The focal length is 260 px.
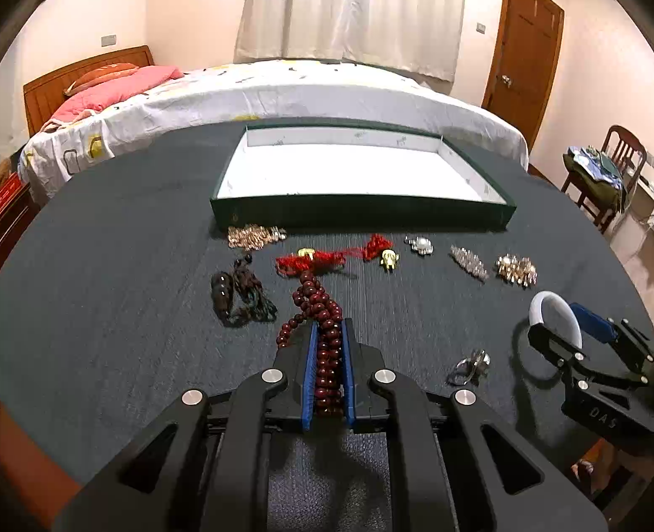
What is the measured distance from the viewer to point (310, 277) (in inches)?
5.54

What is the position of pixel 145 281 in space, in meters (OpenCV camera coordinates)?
(-0.152, 0.013, 0.178)

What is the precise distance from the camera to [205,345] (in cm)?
15.0

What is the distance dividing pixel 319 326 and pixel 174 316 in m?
0.11

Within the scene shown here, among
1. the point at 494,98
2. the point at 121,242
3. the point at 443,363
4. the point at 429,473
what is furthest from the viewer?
the point at 494,98

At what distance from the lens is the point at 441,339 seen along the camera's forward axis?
0.16m

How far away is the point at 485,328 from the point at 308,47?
2003 millimetres

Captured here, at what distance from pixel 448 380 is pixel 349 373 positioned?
0.342 ft

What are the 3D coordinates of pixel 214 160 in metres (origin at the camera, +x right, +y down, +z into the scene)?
(-0.162, -0.151, 0.324)

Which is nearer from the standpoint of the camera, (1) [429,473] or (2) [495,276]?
(1) [429,473]

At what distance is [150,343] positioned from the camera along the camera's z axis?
0.14 metres

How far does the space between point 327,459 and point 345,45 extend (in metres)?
2.10

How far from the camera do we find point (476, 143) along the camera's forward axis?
0.59m

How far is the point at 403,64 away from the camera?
1.41 metres

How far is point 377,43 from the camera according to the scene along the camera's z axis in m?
1.31

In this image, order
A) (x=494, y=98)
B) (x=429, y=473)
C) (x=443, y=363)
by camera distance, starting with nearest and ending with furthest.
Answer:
1. (x=429, y=473)
2. (x=443, y=363)
3. (x=494, y=98)

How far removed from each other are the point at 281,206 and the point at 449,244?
6.41 inches

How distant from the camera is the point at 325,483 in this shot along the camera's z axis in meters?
0.10

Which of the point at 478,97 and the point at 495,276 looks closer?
the point at 495,276

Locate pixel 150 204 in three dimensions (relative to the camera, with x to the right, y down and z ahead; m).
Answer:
(-0.209, -0.072, 0.249)

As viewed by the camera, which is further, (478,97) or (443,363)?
(478,97)

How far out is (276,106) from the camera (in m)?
0.54

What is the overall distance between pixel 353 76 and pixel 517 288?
84.7 cm
